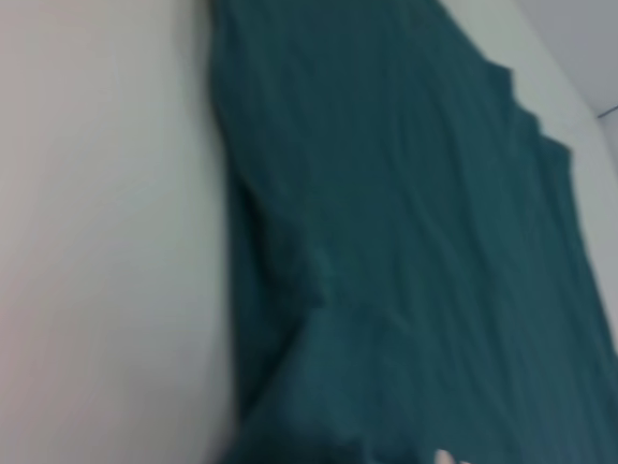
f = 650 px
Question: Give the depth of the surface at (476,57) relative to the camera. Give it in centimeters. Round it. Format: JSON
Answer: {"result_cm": 64}

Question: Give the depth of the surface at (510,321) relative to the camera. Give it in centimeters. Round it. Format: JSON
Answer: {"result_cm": 44}

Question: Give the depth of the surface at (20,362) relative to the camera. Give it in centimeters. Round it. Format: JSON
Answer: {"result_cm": 17}

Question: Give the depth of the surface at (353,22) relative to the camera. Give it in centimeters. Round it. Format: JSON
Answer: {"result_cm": 44}

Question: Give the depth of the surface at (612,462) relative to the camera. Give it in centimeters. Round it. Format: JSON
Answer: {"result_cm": 48}

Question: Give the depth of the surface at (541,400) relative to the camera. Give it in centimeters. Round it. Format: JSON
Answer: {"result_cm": 43}

